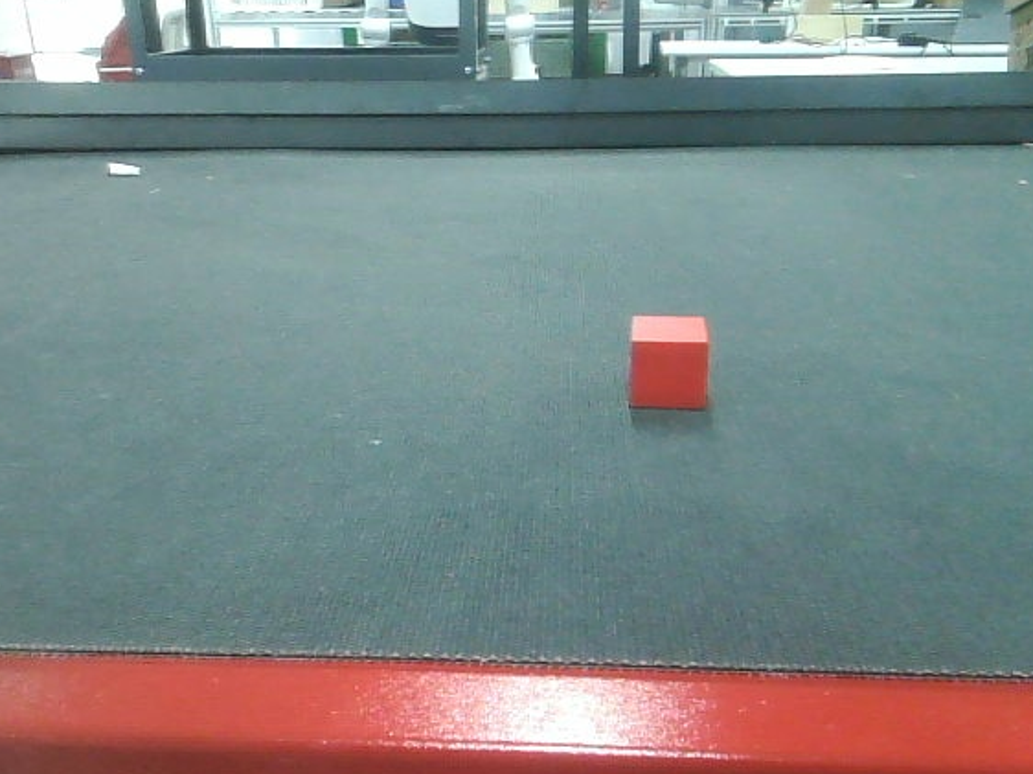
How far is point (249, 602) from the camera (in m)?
0.30
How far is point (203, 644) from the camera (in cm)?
28.0
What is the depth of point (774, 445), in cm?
39.1
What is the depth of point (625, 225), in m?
0.76
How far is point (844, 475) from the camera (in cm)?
36.9
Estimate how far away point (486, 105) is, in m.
1.07
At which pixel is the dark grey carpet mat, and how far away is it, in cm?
(328, 403), 45.0 cm
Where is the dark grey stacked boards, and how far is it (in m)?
(866, 107), 1.037 m
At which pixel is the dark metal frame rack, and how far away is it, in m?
(467, 61), 1.826 m
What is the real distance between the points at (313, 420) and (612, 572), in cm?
18.3
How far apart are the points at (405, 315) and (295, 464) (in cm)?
20.0
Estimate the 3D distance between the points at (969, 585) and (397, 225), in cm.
57.3
